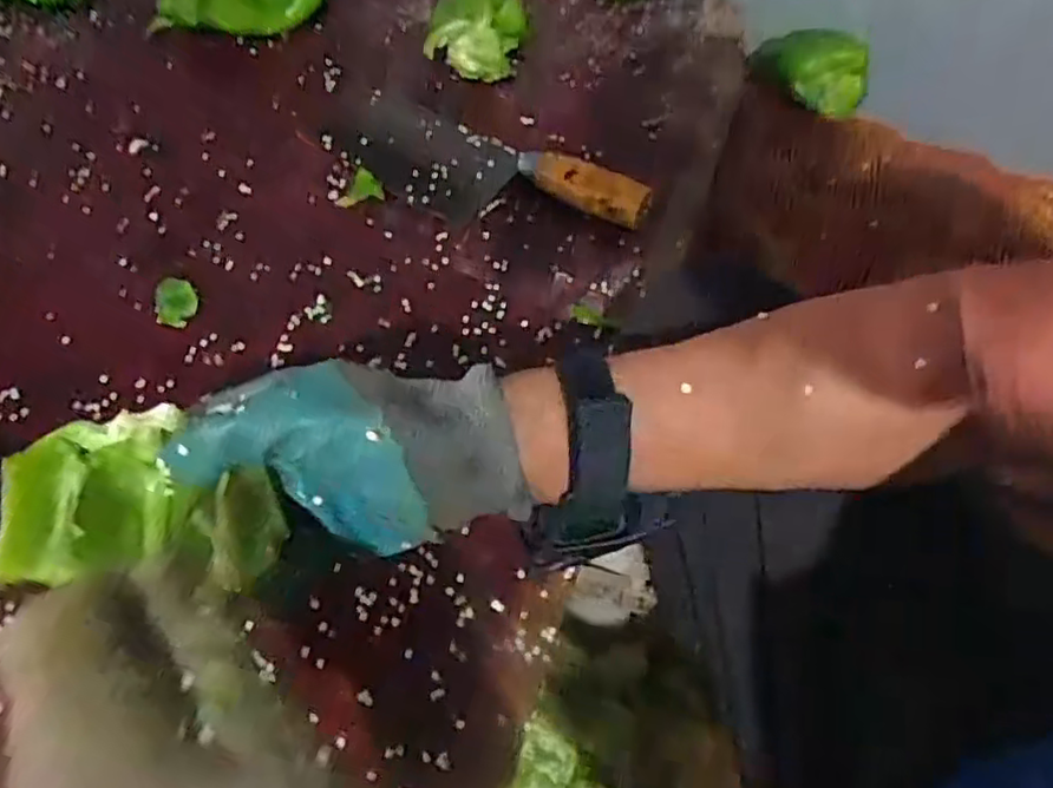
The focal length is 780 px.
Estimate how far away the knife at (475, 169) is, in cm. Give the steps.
Edge pixels: (333, 129), (637, 228)
Real span across the line of sight ≈ 22.9 cm
Span in the image = √((637 - 333)² + (228 - 129)²) = 320 px
Distance from the camera = focal length × real span / span in the image = 780 × 22.9 / 320 = 55.8 cm
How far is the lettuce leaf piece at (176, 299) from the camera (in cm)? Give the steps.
Edge pixels: (176, 277), (176, 328)
Real span across the line of sight ≈ 3.3 cm
Span in the image = 328 - 277 = 51 px
Distance from the camera = focal length × real span / span in the image = 780 × 3.3 / 51 = 50.5 cm
